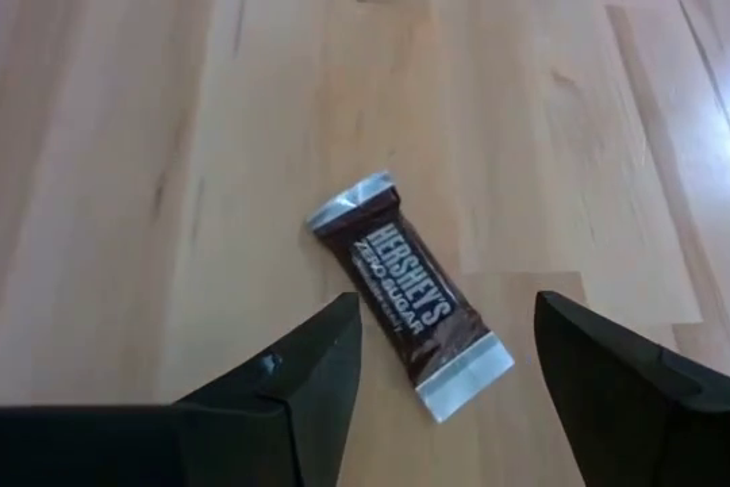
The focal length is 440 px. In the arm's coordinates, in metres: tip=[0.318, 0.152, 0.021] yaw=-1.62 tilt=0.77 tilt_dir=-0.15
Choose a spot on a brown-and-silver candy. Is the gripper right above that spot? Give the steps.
Brown-and-silver candy: at (408, 294)
Where the gripper would land: (444, 336)
Error right in the picture: about -0.011 m
Error up in the picture: about 0.012 m
Picture right, in the arm's axes = (cos(yaw), sin(yaw)) = (cos(-1.62), sin(-1.62)) = (-0.049, -0.999)
Picture up, in the arm's axes = (-sin(yaw), cos(yaw)) = (0.999, -0.049)
Move = error right * picture right + error up * picture up = -0.011 * (-0.049, -0.999) + 0.012 * (0.999, -0.049) = (0.013, 0.010) m
Goal = tip + move = (0.318, 0.152) + (0.013, 0.010) = (0.331, 0.162) m
Length of the move = sqrt(0.013^2 + 0.010^2) = 0.016 m
Lined up (within 0.02 m)? 0.016 < 0.02, so yes
